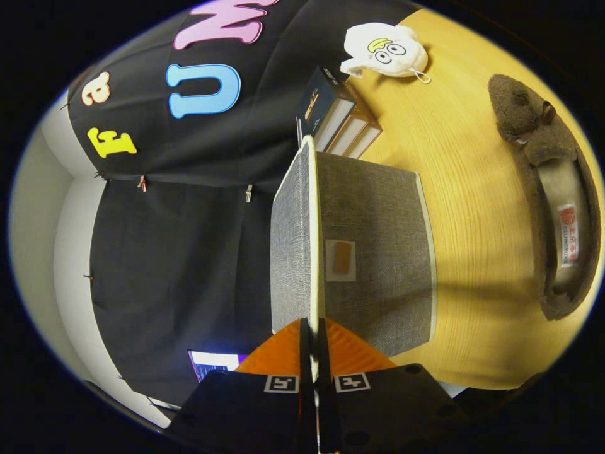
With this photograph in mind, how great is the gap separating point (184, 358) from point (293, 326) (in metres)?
1.31

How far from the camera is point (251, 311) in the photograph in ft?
3.46

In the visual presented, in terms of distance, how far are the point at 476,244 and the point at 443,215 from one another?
0.219 ft

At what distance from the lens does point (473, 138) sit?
0.16m

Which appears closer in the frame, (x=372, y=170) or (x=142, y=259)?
(x=372, y=170)

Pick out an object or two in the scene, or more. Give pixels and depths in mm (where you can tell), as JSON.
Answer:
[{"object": "bench", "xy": [471, 188], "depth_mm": 179}, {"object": "brown shoe", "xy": [559, 209]}, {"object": "storage box", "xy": [376, 251], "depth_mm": 191}, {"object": "grey lid", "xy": [293, 251]}]

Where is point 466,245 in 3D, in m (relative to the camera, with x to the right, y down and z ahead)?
(0.191, 0.023, 0.186)

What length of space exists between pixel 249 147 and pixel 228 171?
0.26 metres

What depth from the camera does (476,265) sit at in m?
0.17

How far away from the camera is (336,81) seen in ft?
1.08

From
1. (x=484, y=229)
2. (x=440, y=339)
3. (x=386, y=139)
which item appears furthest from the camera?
(x=386, y=139)

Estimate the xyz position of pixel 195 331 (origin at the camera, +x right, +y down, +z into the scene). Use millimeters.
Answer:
(-631, 684, 933)

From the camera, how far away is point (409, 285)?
0.20 m

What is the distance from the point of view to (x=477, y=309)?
0.15 metres

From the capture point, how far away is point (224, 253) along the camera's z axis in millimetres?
1112

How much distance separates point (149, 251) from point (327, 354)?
51.14 inches

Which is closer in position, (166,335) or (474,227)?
(474,227)

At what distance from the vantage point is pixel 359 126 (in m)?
0.33
